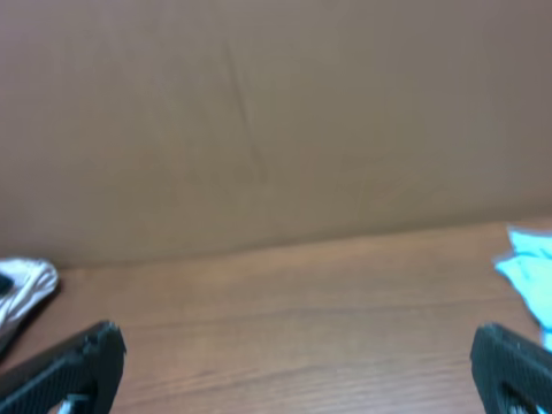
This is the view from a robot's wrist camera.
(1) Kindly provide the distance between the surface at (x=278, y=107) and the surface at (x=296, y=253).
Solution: About 28.5 centimetres.
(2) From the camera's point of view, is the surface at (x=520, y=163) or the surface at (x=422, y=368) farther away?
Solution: The surface at (x=520, y=163) is the farther one.
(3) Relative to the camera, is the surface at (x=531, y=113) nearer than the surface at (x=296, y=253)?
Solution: Yep.
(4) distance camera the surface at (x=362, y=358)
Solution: Close to 51.9 centimetres.
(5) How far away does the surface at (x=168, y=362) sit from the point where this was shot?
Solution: Around 58.9 centimetres.
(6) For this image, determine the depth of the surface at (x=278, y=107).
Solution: It's about 56.9 centimetres away.
